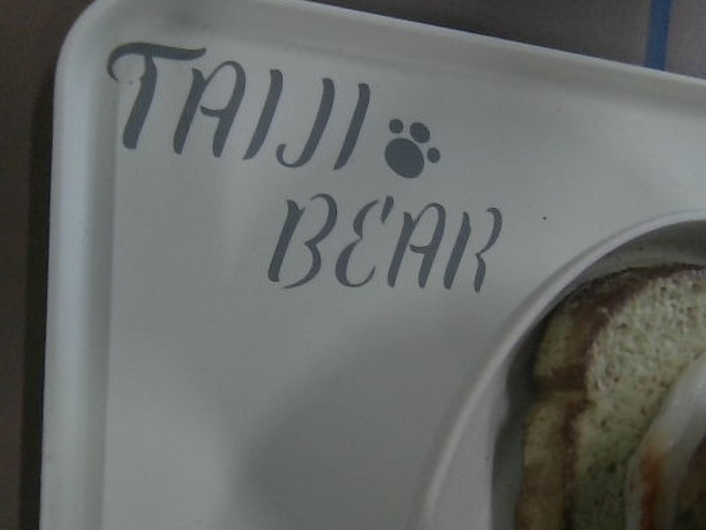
Q: How much distance separates the camera from point (173, 352)?
A: About 18.3 cm
Q: Determine the distance from point (313, 429) to point (441, 200).
A: About 8.5 cm
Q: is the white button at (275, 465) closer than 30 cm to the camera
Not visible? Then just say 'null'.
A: null
Q: Give a pixel on the tray, and its distance along the optical axis in cm. Not visible? Then just say 'null'.
A: (260, 426), 19.1 cm
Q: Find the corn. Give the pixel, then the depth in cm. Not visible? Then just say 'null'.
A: null
